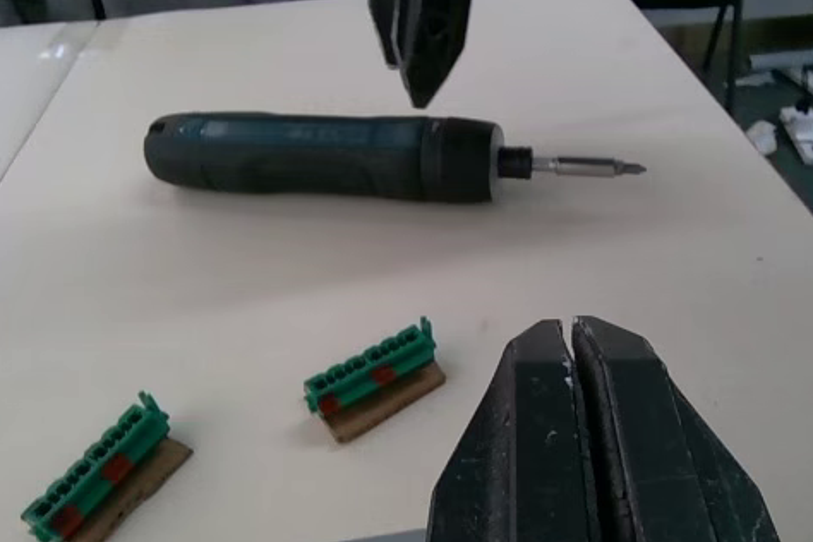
How far from the camera would you say the small green terminal block @ (59,511) is? (in cm)
19.0

Please work out how wide the small green terminal block @ (59,511) is. (in cm)
1.3

